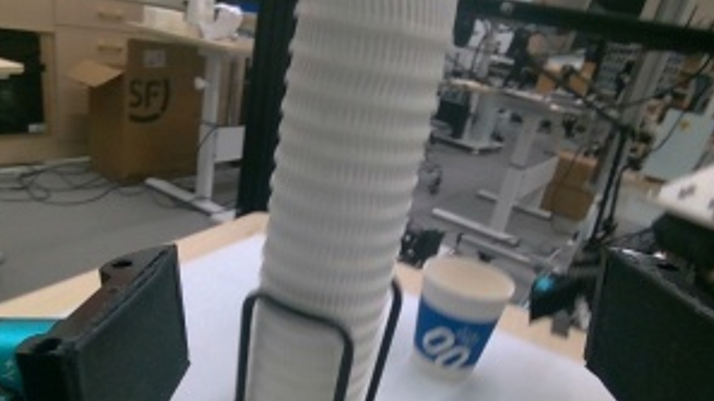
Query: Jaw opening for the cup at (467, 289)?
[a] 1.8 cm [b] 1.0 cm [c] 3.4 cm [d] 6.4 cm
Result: d
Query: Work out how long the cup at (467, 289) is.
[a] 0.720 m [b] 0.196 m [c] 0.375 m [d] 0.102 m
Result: d
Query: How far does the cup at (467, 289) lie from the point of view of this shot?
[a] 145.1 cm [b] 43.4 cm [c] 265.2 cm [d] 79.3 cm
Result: b
